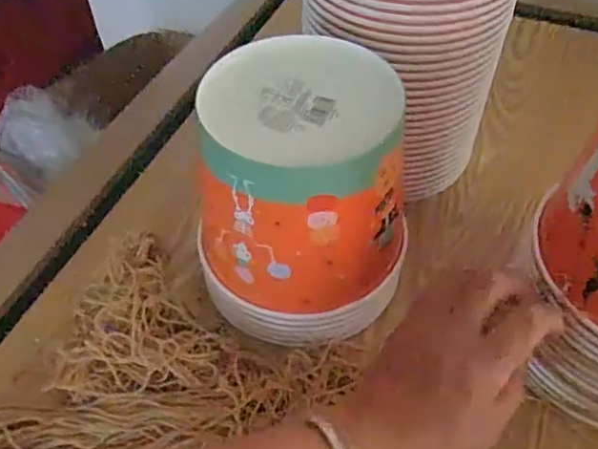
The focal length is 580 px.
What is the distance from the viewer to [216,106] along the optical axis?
0.361 metres

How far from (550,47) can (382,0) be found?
342 mm

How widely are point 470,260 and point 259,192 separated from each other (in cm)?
22.6

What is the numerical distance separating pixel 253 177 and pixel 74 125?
0.733 meters

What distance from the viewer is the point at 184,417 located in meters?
0.376

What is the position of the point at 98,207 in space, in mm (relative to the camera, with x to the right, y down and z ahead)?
(-183, -15, 531)

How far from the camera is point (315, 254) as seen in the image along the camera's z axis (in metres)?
0.369

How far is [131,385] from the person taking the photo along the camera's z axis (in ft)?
1.280

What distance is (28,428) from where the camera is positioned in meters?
0.389

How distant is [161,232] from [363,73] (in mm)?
231

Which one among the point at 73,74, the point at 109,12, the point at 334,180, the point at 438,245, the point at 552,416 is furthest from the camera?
the point at 109,12

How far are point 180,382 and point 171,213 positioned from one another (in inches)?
6.93

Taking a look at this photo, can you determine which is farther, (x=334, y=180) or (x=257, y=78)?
(x=257, y=78)

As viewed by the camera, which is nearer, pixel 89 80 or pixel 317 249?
pixel 317 249

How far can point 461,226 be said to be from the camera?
0.512 m

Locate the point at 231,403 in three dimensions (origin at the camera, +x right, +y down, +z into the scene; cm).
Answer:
(-4.4, 11.7, 37.9)

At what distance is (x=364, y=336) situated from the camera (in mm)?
449

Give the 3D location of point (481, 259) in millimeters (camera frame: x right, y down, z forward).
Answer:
(151, 29, 485)

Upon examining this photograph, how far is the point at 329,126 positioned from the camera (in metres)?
0.356

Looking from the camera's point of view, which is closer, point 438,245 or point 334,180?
point 334,180

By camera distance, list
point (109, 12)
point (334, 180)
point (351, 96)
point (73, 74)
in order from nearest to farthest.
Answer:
1. point (334, 180)
2. point (351, 96)
3. point (73, 74)
4. point (109, 12)

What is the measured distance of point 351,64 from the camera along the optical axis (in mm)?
387

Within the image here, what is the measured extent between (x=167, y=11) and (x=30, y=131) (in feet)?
1.544
